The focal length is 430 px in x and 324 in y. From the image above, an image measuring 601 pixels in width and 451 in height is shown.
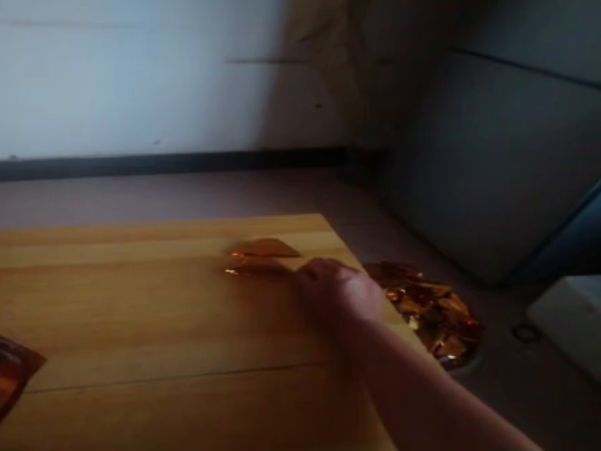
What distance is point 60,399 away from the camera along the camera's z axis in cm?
37.7

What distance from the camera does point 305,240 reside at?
651 millimetres

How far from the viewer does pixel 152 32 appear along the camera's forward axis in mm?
1194

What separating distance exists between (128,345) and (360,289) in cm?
25.6

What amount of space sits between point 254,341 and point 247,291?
8.2 cm

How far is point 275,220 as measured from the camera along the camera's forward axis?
0.690m

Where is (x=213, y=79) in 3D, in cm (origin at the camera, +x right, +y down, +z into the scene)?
(-29.0, -66.7, 142.0)

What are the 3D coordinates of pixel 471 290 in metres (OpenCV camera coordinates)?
(0.458, 0.232, 1.413)

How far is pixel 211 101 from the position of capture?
149.9 cm

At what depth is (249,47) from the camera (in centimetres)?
136.5

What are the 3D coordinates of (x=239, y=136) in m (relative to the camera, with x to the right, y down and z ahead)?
(-0.239, -0.467, 1.687)

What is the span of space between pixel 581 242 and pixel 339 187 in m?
0.714

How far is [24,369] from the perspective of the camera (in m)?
0.366

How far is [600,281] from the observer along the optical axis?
4.230 ft

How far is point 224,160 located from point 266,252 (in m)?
1.272

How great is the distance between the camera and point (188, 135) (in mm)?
1585
